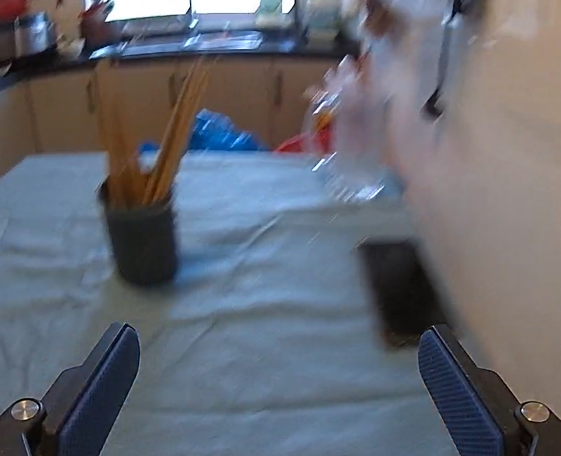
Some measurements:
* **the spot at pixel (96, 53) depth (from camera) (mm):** 1536
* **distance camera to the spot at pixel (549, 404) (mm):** 362
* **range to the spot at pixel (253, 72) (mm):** 1460
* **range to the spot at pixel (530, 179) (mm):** 436
